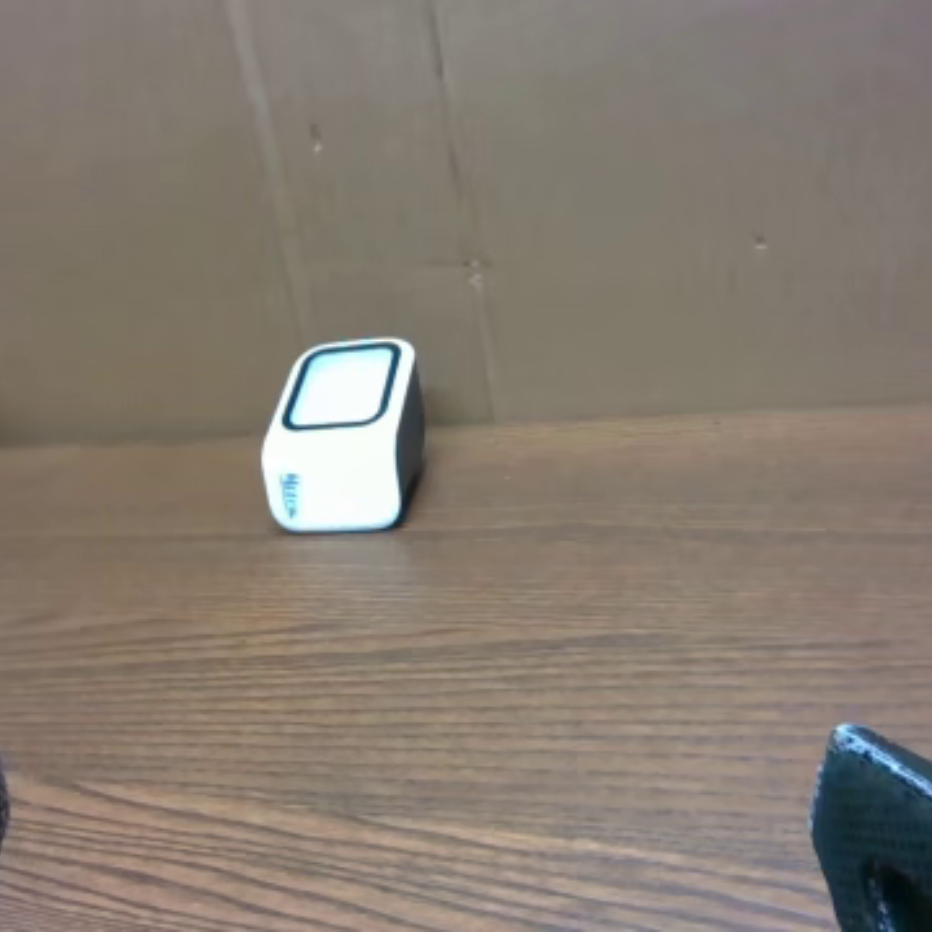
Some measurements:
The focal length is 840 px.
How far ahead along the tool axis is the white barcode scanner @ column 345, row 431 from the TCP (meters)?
Approx. 0.413m.

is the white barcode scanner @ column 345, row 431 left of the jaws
Yes.

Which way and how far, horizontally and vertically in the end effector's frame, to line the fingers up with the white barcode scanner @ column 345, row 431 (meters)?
Left by 0.039m, down by 0.129m.

